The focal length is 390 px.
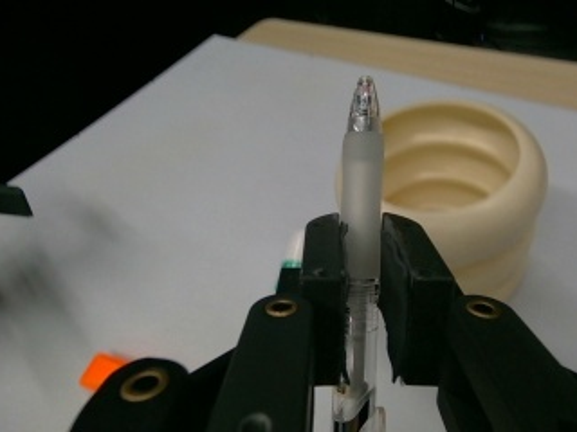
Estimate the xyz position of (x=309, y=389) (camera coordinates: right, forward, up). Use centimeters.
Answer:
(0.3, 5.1, -2.3)

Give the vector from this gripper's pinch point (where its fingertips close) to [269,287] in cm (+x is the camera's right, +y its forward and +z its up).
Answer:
(-3.1, 17.5, -4.5)

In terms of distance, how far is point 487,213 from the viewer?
0.160 metres

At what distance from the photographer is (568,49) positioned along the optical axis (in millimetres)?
1297

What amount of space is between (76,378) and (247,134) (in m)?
0.261

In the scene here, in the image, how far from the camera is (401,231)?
85 mm

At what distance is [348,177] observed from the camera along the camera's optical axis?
0.280 ft

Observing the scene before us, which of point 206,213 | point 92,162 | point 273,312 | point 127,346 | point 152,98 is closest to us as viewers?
point 273,312

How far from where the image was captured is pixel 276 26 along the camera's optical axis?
23.90 inches

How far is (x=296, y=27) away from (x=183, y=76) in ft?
0.600

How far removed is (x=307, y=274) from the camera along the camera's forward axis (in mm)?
72

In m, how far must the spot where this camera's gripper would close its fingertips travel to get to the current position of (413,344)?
0.045

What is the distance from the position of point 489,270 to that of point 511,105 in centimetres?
21.1

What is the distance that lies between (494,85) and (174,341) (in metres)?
0.374

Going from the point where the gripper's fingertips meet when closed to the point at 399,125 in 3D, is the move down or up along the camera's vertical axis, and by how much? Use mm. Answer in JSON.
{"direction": "up", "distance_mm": 59}

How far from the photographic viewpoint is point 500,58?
0.400 meters

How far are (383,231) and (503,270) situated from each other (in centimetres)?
13.4

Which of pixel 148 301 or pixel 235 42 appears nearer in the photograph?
pixel 148 301

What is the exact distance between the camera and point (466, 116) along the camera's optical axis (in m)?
0.208

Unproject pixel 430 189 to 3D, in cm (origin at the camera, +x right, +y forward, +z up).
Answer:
(9.2, 24.8, 1.7)

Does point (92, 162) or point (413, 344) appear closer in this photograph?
point (413, 344)

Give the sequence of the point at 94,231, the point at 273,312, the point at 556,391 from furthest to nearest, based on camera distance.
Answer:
1. the point at 94,231
2. the point at 273,312
3. the point at 556,391

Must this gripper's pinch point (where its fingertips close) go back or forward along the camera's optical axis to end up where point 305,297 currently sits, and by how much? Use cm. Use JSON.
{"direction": "back", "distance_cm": 4.0}

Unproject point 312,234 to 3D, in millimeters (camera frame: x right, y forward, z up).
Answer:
(6, 86, -4)

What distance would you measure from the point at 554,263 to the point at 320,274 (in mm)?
223

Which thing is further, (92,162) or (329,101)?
(92,162)

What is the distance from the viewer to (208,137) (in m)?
0.435
